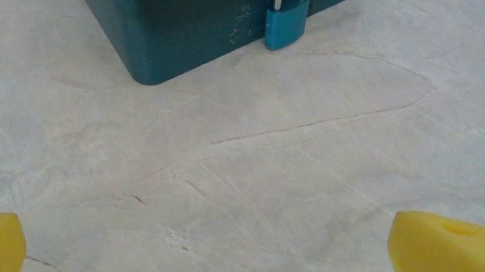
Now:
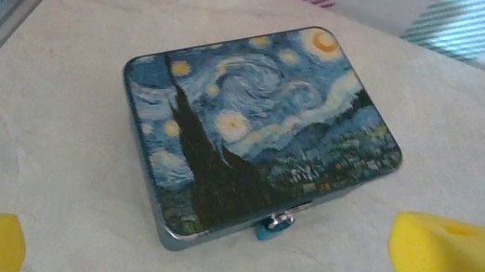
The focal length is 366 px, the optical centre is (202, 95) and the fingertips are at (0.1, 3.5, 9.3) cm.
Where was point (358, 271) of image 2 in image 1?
[421, 55]
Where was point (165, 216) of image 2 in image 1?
out of view
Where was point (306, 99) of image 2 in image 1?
out of view
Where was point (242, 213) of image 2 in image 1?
out of view
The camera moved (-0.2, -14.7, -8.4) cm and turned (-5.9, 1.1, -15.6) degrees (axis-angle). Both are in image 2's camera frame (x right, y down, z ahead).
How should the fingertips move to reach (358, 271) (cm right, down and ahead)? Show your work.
Match in image 1: (421, 55)
Lens distortion: small
Without the rotation = (421, 55) rotated by (5.9, -1.1, 15.6) degrees = (421, 77)
Parallax in y = 77 - 271 = -194 px
Pixels from centre = 77 - 95 = -18 px
Depth = (focal length * move down - pixels from centre * move ahead) / parallax = (366 * (-14.7) - (-18) * (-8.4)) / (-194) = (-5380.2 - 151.2) / (-194) = -5531.4 / (-194) = 28.5 cm
Right of the camera: about 12.3 cm
Down from the camera: about 13.9 cm
From the fingertips = (right, down, depth) - fingertips = (12.3, 13.9, 28.5) - (0.1, 3.5, 9.3) = (12.2, 10.4, 19.2) cm
Is that point where the fingertips would close? no
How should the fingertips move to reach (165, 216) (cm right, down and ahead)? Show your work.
Match in image 1: out of view, so can't triangulate
Depth: about 20.9 cm
Right of the camera = (x - centre x) * depth / focal length = (165 - 202) * 20.9 / 366 = -2.1 cm
Down from the camera = (y - centre y) * depth / focal length = (216 - 95) * 20.9 / 366 = 6.9 cm
From the fingertips = (right, down, depth) - fingertips = (-2.1, 6.9, 20.9) - (0.1, 3.5, 9.3) = (-2.2, 3.4, 11.6) cm
Is that point where the fingertips would close? no
